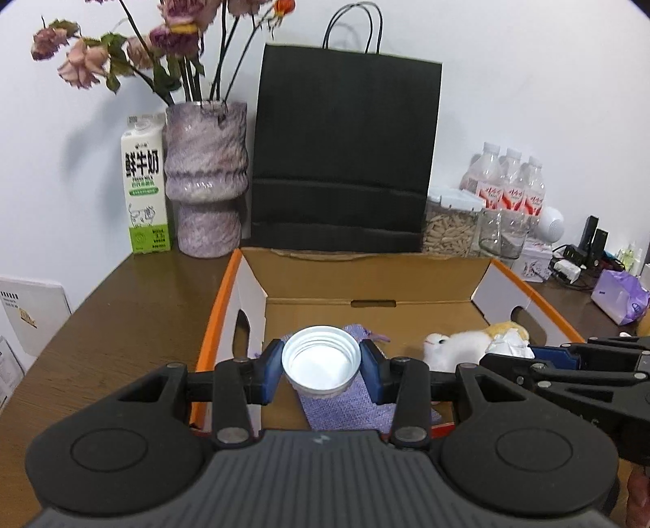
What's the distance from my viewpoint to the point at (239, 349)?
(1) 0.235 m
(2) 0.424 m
1
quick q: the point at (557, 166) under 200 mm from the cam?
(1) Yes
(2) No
2
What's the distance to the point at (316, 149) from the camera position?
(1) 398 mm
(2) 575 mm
1
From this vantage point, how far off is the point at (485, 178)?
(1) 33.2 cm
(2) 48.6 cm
2
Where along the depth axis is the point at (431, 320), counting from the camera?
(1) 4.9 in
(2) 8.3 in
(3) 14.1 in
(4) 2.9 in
3
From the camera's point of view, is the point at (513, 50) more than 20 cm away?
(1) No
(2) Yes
2
